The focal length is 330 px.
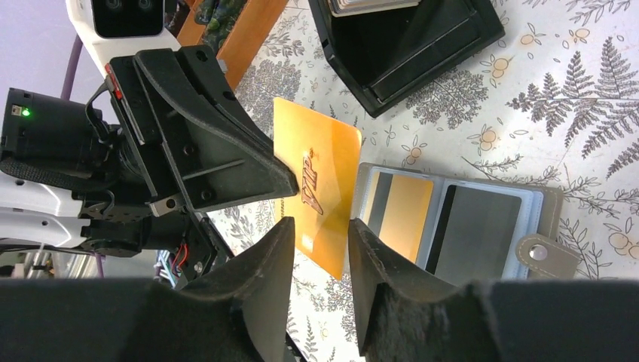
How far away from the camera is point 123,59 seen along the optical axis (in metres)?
0.19

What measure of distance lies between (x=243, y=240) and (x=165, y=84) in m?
0.27

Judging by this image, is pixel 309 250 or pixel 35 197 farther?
pixel 35 197

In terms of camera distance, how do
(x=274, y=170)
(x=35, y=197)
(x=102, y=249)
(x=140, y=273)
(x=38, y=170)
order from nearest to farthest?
1. (x=274, y=170)
2. (x=38, y=170)
3. (x=35, y=197)
4. (x=102, y=249)
5. (x=140, y=273)

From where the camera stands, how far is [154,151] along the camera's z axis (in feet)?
0.67

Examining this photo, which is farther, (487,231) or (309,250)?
(487,231)

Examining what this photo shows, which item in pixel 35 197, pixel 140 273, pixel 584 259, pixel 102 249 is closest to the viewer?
pixel 584 259

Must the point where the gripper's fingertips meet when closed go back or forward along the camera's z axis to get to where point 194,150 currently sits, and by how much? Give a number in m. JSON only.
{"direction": "forward", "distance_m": 0.053}

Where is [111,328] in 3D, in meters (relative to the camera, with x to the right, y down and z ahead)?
(-0.020, 0.014, 0.030)

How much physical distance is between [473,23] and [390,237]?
17.6cm

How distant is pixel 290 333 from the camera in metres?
0.35

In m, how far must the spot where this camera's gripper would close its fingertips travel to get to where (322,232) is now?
0.02

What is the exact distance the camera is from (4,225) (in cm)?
33.8

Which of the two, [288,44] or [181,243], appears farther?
[181,243]

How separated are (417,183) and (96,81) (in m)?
0.63

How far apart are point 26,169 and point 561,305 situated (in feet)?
1.01

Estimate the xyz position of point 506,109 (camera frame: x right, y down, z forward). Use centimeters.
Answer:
(14.3, -5.8, 25.0)

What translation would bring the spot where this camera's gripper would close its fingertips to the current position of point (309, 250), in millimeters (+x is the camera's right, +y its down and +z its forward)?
(-6, 18, 29)

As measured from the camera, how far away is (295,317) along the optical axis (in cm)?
34.6

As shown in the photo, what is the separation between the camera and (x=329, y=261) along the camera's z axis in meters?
0.17

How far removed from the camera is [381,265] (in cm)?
8.8

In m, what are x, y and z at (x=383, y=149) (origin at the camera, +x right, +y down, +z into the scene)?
(0.059, -0.034, 0.315)

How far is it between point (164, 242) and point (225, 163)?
35.3 centimetres

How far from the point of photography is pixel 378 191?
11.36 inches

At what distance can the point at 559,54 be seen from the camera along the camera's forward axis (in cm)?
23.4

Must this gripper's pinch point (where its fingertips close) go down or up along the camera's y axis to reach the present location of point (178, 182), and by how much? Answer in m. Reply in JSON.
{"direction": "up", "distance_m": 0.019}

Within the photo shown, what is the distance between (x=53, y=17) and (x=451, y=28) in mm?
629
